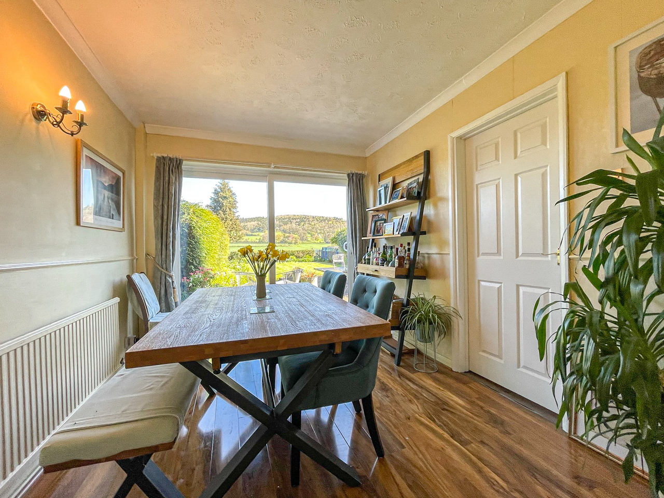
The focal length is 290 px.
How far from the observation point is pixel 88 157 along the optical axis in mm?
2162

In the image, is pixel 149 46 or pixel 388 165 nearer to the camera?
pixel 149 46

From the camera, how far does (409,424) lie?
185cm

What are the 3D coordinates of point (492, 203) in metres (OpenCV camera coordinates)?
(1.32, -0.38, 2.40)

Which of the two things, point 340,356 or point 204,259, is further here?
point 204,259

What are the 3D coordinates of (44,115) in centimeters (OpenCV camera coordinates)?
(-162, -75, 164)

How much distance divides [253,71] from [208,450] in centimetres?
263

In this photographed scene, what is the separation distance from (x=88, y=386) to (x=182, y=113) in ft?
8.40

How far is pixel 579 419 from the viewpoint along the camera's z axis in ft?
5.56

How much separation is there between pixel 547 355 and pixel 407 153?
92.3 inches

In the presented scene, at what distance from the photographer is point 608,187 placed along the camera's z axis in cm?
104

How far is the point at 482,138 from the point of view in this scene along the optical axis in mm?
2482

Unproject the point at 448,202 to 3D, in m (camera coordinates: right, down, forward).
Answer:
(1.09, -0.44, 2.71)

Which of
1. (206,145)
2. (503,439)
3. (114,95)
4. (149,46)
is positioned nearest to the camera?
(503,439)

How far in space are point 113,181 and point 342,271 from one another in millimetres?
2824

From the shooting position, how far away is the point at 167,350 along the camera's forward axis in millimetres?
1049

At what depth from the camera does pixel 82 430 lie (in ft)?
3.28

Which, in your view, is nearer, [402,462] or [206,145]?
[402,462]

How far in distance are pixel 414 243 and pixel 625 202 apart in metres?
1.63

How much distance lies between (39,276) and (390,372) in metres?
2.58

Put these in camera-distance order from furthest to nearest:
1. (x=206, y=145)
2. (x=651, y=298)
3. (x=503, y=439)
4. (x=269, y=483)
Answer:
(x=206, y=145), (x=503, y=439), (x=269, y=483), (x=651, y=298)

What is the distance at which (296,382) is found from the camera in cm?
144

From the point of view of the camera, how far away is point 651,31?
1.39 meters
